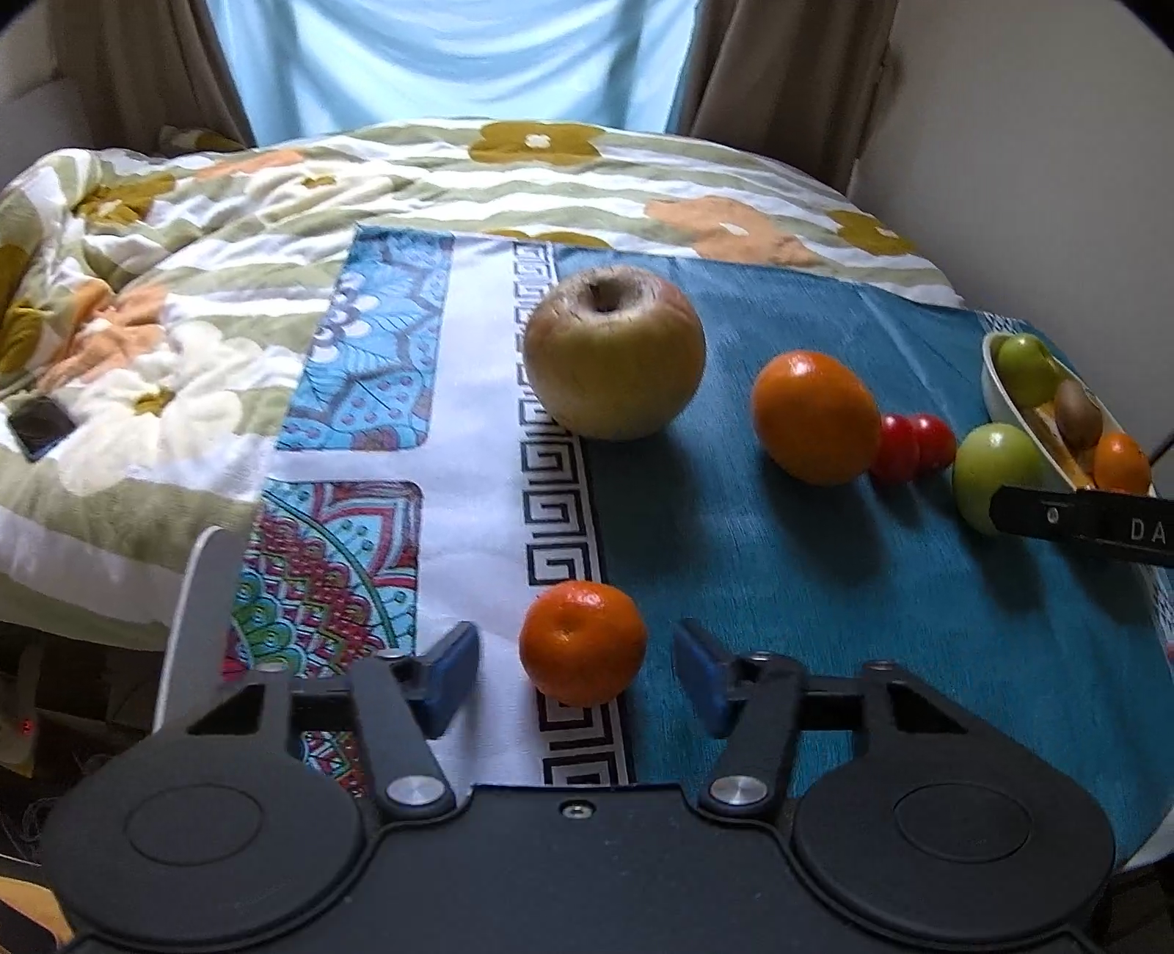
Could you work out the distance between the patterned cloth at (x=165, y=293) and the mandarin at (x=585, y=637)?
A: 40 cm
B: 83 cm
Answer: B
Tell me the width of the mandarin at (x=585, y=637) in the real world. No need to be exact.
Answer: 4 cm
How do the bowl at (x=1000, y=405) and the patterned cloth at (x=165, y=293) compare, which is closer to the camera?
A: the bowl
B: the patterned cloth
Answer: A
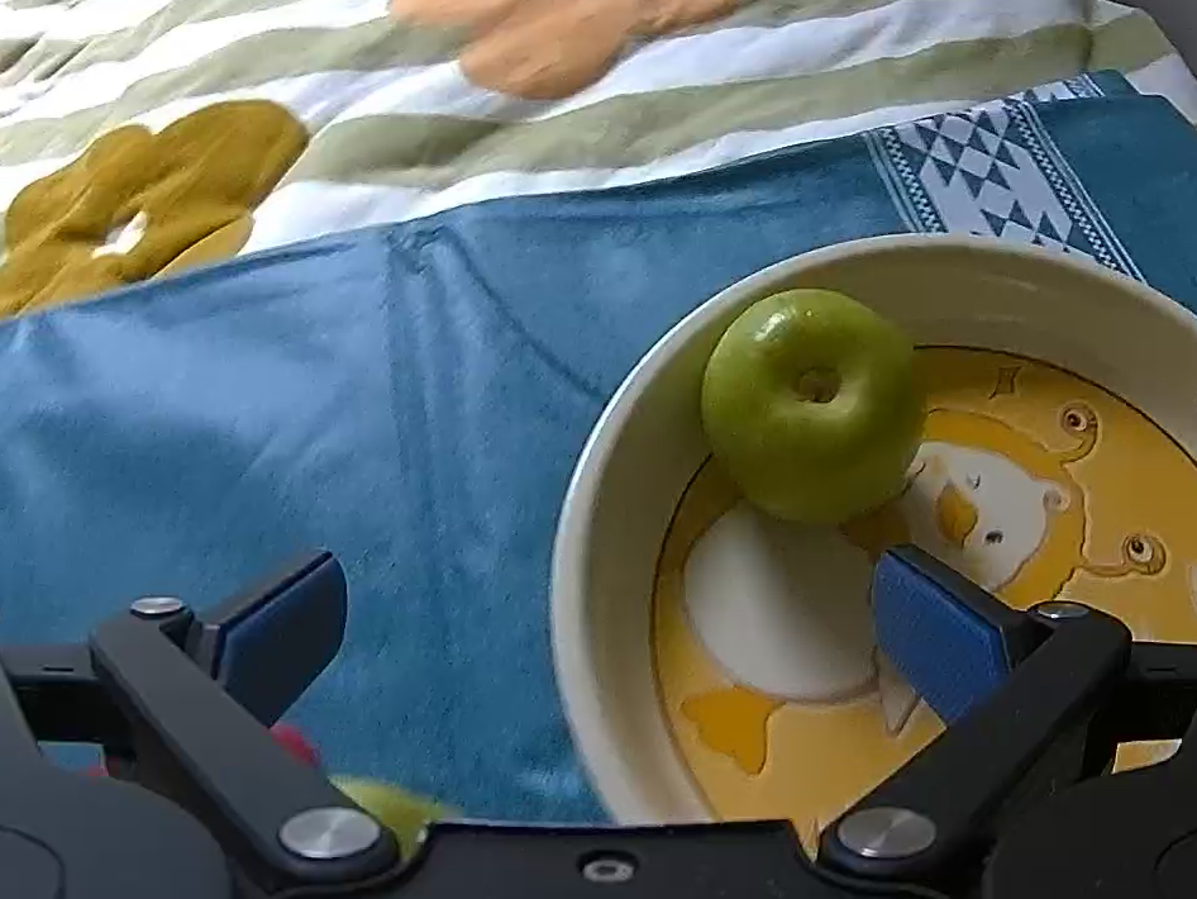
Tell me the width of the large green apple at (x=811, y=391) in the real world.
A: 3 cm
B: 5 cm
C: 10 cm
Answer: B
